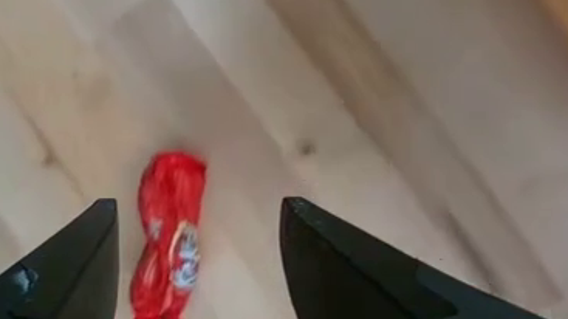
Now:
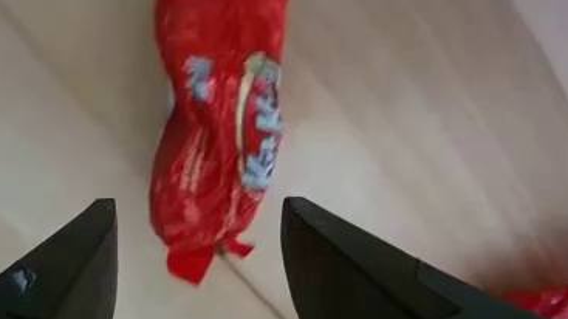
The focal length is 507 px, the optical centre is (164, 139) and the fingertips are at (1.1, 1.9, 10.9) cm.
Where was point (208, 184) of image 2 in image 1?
[156, 282]
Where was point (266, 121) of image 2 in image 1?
[186, 254]
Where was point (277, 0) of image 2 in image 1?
[194, 198]
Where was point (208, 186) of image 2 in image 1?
[156, 283]
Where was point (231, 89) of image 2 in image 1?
[169, 236]
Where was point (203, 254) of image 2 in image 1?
out of view
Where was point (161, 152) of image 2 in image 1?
[139, 265]
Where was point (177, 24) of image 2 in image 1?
[147, 203]
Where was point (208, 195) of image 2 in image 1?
[156, 288]
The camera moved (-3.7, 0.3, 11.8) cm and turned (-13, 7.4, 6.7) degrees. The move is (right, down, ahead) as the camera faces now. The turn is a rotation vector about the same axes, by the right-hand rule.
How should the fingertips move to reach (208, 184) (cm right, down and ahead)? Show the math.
Match in image 1: (156, 282)
Lens distortion: small
Without the rotation = (156, 282) rotated by (13, -7.4, -6.7) degrees = (101, 168)
Disparity in x = 101 - 208 = -107 px
Pixels from centre = 101 - 164 = -63 px
Depth = (focal length * move right - pixels from centre * move ahead) / disparity = (507 * (-3.7) - (-63) * 11.8) / (-107) = (-1875.9 - (-743.4)) / (-107) = -1132.5 / (-107) = 10.6 cm
Right of the camera = (x - centre x) * depth / focal length = (208 - 164) * 10.6 / 507 = 0.9 cm
Down from the camera = (y - centre y) * depth / focal length = (184 - 139) * 10.6 / 507 = 0.9 cm
From the fingertips = (right, down, depth) - fingertips = (0.9, 0.9, 10.6) - (1.1, 1.9, 10.9) = (-0.2, -1.0, -0.3) cm
If I closed now, would that point be between the fingertips? yes
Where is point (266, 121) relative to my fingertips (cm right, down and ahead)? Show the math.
Match in image 1: (186, 254)
Lens distortion: small
Without the rotation = (186, 254) rotated by (13, -7.4, -6.7) degrees = (127, 138)
Disparity in x = 127 - 266 = -139 px
Pixels from centre = 127 - 164 = -37 px
Depth = (focal length * move right - pixels from centre * move ahead) / disparity = (507 * (-3.7) - (-37) * 11.8) / (-139) = (-1875.9 - (-436.6)) / (-139) = -1439.3 / (-139) = 10.4 cm
Right of the camera = (x - centre x) * depth / focal length = (266 - 164) * 10.4 / 507 = 2.1 cm
Down from the camera = (y - centre y) * depth / focal length = (121 - 139) * 10.4 / 507 = -0.4 cm
From the fingertips = (right, down, depth) - fingertips = (2.1, -0.4, 10.4) - (1.1, 1.9, 10.9) = (1.0, -2.3, -0.5) cm
If I closed now, would that point be between the fingertips? no
